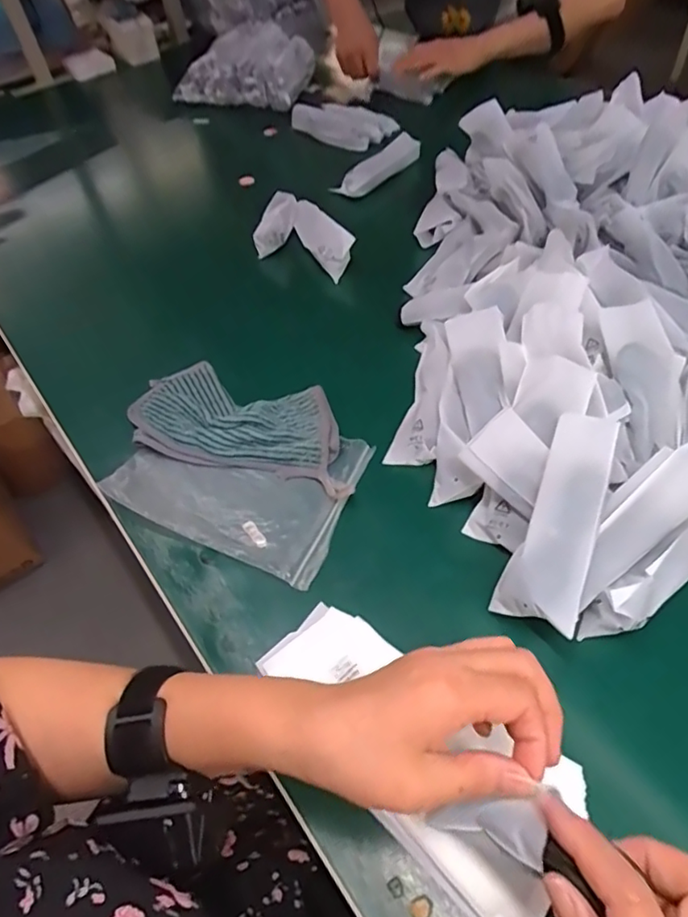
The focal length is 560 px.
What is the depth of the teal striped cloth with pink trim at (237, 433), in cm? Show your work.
Edge pixels: (135, 401), (339, 453)
True span ≈ 19.9 cm
Apparent span = √((339 − 135)² + (453 − 401)²) = 211 px
Depth = focal length × true span ÷ apparent span = 560 × 19.9 ÷ 211 = 52.8 cm
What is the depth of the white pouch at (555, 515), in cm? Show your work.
Edge pixels: (586, 415), (531, 614)
True span ≈ 14.7 cm
Apparent span = √((586 − 531)² + (614 − 415)²) = 206 px
Depth = focal length × true span ÷ apparent span = 560 × 14.7 ÷ 206 = 40.0 cm
